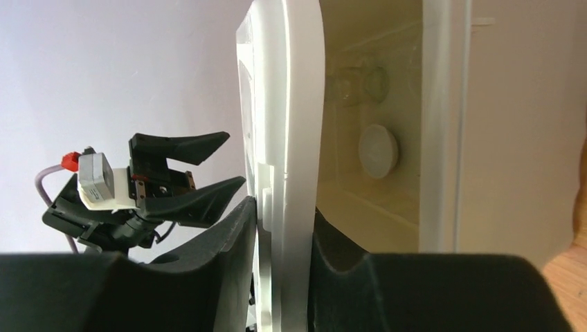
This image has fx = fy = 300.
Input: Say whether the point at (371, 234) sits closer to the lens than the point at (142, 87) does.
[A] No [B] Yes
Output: [B] Yes
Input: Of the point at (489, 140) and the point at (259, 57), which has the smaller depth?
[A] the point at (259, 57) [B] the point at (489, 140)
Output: [A] the point at (259, 57)
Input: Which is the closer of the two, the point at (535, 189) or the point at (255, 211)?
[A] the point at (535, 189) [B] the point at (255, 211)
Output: [B] the point at (255, 211)
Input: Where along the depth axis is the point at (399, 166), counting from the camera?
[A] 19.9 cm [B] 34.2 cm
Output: [B] 34.2 cm
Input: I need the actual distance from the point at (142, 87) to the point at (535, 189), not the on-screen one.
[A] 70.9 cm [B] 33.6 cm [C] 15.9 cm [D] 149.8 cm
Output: [A] 70.9 cm
